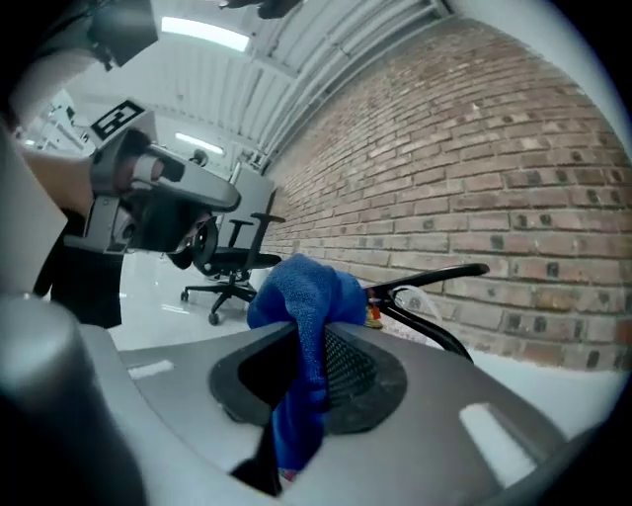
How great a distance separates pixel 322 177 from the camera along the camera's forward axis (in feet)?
3.154

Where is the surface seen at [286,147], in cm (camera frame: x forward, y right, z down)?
(215.3, -44.1, -165.1)

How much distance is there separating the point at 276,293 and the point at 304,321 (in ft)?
0.094

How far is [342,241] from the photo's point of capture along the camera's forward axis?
0.671m

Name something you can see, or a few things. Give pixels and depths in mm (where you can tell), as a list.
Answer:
- black office chair (232, 258): 812 mm
- brick wall (495, 169)
- blue cloth (301, 296): 98 mm

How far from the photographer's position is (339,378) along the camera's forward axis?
79 mm

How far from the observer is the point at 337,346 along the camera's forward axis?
0.277ft

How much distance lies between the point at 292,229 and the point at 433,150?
97.3 centimetres

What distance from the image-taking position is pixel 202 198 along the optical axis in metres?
0.104

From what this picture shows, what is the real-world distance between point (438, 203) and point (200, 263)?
111.9 cm

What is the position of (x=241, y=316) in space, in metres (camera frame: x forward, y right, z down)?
(0.870, -0.474, 0.449)

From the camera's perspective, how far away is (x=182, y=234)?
117 mm

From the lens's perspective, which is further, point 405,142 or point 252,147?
point 252,147

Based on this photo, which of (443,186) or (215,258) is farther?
(215,258)

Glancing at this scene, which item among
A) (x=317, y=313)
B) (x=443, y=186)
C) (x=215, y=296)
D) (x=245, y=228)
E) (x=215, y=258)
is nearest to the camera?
(x=317, y=313)

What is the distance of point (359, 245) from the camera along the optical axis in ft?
1.913

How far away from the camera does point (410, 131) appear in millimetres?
464

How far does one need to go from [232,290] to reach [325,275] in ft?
3.523
